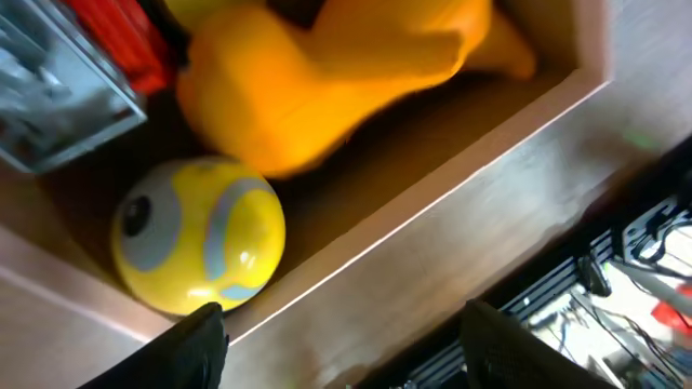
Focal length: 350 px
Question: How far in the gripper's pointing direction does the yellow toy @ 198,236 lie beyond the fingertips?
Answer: 1.8 centimetres

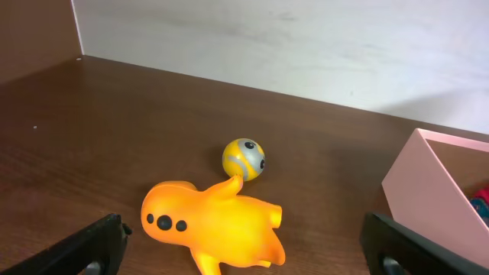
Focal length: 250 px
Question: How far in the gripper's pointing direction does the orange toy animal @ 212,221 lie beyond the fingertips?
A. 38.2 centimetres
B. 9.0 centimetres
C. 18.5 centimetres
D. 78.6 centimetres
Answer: B.

